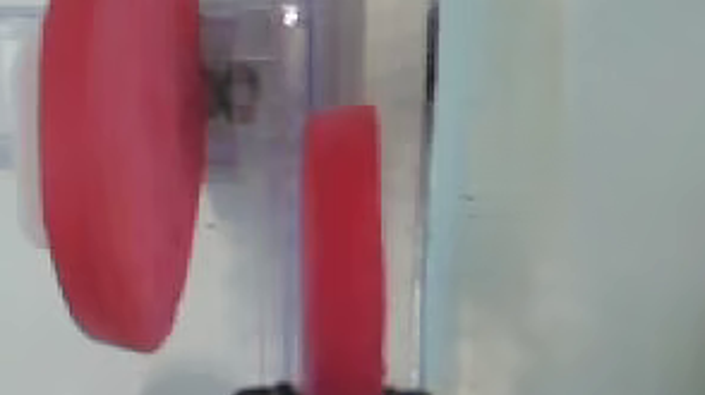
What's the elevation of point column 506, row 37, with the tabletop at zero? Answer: 0.0 cm.
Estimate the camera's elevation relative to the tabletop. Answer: 23.6 cm.
